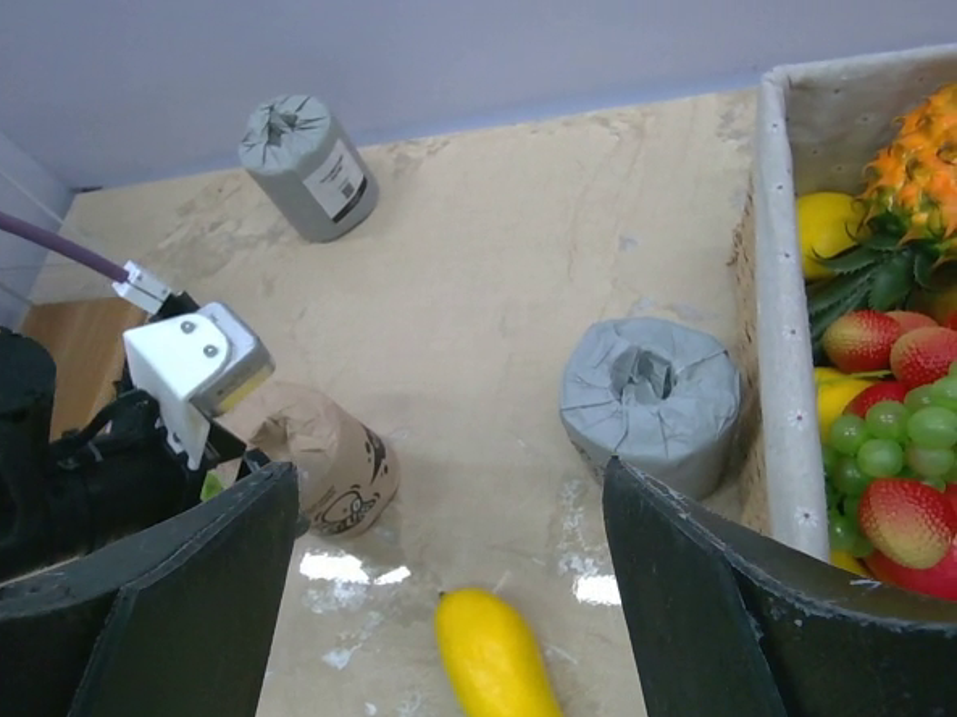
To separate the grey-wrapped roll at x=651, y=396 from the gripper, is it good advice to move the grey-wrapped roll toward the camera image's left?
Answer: No
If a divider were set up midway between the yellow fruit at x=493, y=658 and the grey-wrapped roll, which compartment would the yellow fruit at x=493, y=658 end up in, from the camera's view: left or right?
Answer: Left
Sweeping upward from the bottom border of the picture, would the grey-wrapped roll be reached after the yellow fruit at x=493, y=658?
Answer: Yes
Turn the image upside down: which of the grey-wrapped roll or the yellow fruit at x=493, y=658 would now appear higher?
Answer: The yellow fruit
